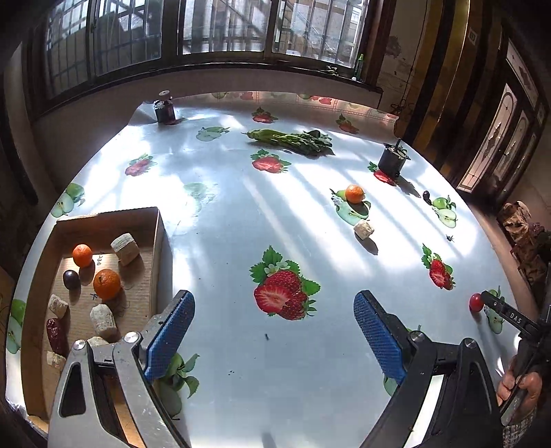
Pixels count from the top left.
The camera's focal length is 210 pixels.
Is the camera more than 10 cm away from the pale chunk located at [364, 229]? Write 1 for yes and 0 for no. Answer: 1
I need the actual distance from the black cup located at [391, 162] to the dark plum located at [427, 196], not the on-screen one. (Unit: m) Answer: 0.117 m
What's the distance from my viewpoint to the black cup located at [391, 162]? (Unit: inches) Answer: 16.2 in
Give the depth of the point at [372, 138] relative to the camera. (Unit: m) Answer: 0.581 m
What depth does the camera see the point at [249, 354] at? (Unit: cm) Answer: 17.8 cm
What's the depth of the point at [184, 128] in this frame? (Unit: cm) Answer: 47.3 cm
